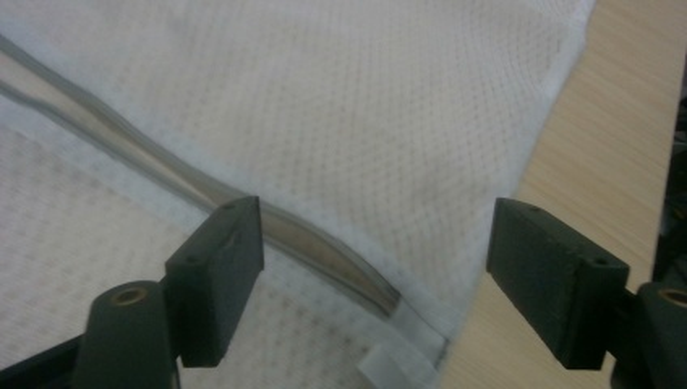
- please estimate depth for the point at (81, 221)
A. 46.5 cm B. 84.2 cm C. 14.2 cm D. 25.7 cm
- C
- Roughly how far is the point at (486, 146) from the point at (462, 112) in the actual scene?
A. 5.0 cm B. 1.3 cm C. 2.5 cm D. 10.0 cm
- C
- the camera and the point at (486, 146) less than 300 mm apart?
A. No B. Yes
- B
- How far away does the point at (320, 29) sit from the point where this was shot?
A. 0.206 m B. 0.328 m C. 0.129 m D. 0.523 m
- A
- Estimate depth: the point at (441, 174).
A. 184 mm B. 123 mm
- A
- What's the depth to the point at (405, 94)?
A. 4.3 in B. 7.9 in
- B
